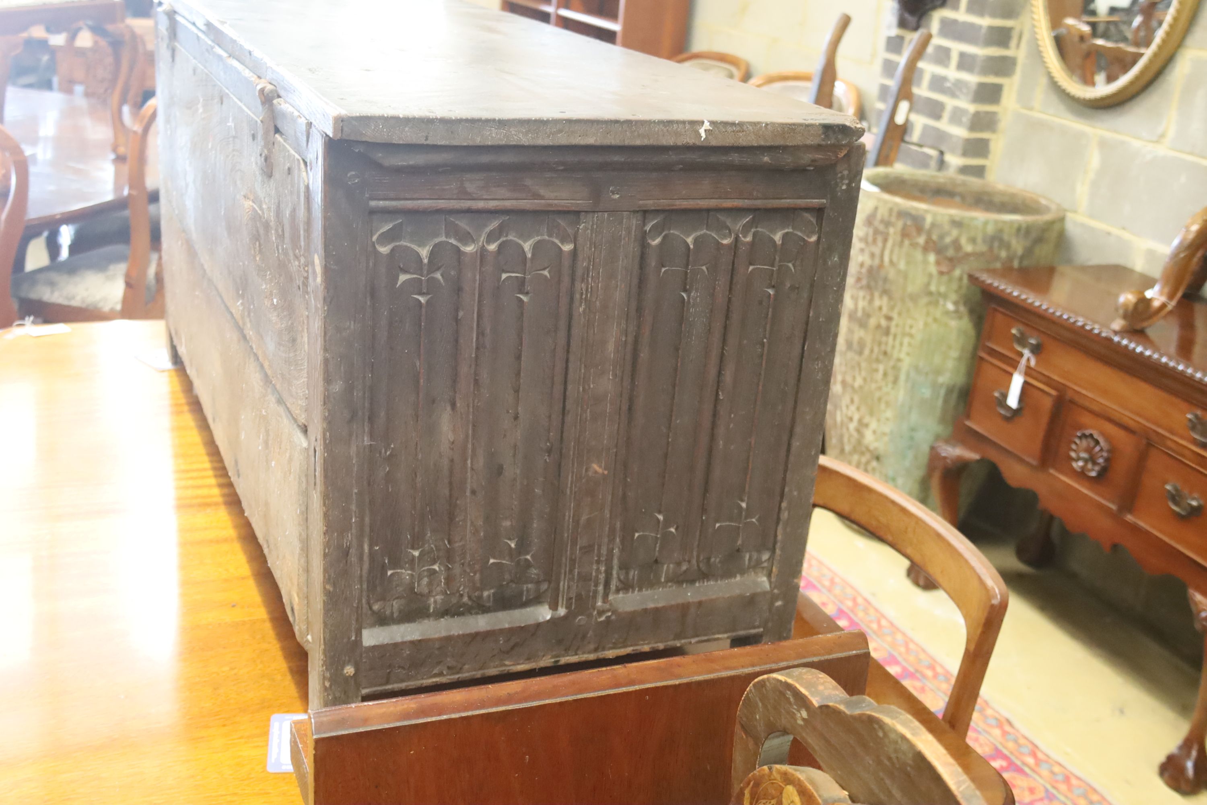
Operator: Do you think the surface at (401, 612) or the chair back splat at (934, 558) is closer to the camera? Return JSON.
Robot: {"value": "surface at (401, 612)"}
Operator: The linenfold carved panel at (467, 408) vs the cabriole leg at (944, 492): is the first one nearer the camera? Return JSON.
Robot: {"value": true}
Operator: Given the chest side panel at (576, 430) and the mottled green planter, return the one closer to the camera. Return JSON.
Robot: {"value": "chest side panel"}
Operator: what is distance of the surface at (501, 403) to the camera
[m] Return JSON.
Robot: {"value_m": 1.80}
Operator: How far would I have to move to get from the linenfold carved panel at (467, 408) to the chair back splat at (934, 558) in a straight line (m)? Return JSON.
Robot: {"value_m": 0.70}
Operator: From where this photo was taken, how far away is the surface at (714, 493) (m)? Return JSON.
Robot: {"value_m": 1.92}
